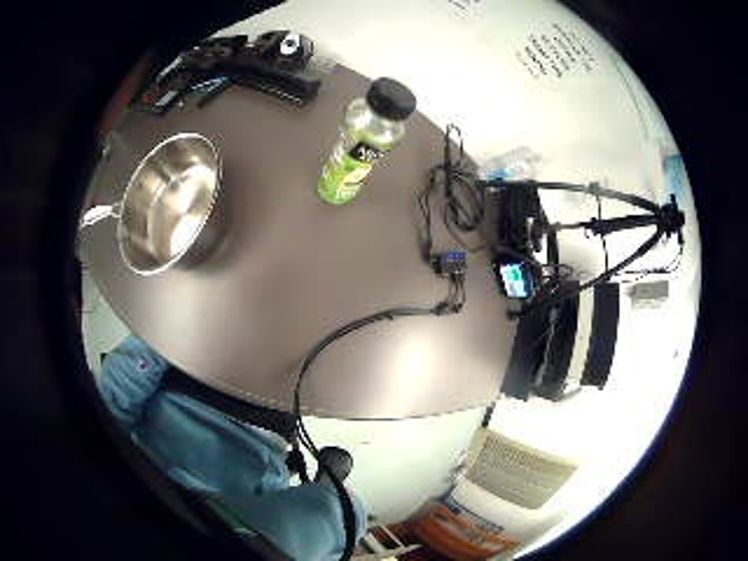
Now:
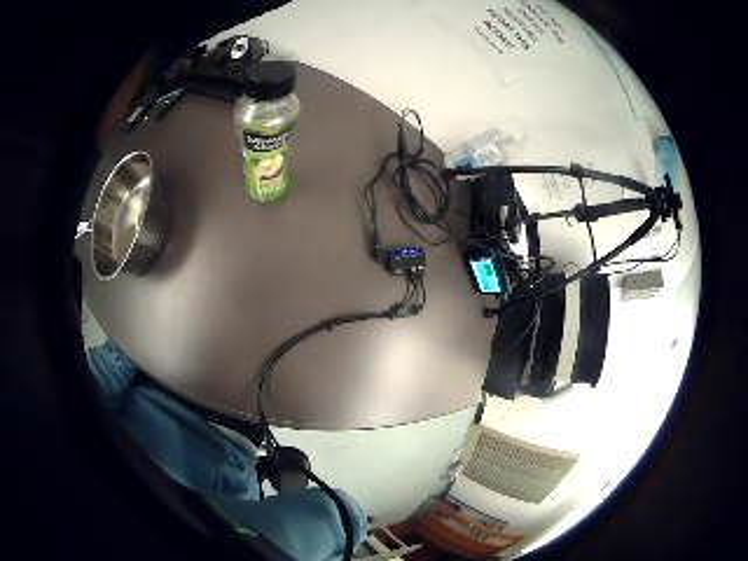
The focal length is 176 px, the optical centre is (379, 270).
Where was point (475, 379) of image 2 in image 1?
[496, 378]
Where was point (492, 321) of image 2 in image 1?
[514, 323]
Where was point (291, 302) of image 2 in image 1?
[357, 300]
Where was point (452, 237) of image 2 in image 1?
[486, 244]
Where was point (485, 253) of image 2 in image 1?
[514, 260]
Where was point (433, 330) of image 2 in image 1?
[465, 329]
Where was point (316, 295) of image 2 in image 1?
[379, 294]
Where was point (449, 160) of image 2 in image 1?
[482, 172]
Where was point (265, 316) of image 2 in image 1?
[334, 312]
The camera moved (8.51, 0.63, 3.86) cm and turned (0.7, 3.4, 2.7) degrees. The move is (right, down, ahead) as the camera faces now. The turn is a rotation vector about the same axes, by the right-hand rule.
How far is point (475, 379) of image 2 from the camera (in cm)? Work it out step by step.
In image 1: (496, 378)
Lens distortion: too large to triangulate
Estimated depth ~ 47.9 cm
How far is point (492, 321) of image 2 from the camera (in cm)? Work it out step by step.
In image 1: (514, 323)
Lens distortion: too large to triangulate
Estimated depth ~ 54.1 cm
